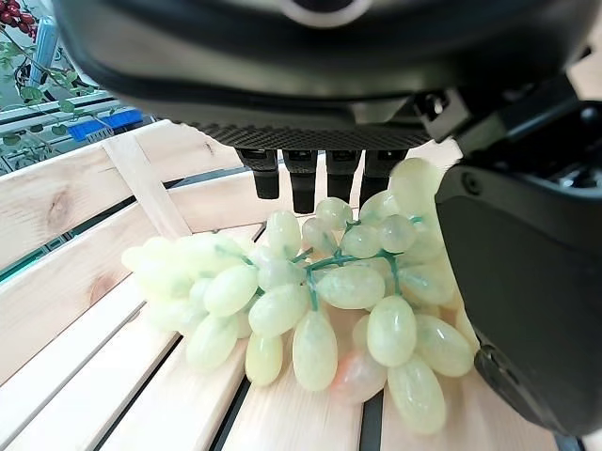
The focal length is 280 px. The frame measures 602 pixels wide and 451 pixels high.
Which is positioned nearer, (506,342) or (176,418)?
(506,342)

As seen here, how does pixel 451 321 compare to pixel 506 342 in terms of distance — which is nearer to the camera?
pixel 506 342

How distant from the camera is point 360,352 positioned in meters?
0.118

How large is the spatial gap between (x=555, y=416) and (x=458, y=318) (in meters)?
0.054

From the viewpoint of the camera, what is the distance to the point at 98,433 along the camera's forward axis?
14.1 cm

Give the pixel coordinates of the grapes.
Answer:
[315,352]

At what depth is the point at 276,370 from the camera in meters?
0.135

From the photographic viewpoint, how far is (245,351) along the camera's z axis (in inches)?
5.98

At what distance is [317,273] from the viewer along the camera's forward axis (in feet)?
0.429

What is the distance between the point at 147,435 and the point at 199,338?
5.0 centimetres

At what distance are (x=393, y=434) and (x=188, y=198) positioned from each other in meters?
0.330

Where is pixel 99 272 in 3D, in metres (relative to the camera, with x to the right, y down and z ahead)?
(-0.220, 0.039, 0.290)

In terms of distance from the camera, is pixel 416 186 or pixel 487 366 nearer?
pixel 487 366

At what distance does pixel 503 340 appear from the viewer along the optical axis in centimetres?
7.0

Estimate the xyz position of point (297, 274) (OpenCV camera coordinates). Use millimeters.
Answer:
(-8, 19, 132)

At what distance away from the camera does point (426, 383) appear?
10.0cm

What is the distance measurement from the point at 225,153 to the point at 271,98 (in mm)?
280

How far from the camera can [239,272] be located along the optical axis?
5.64 inches
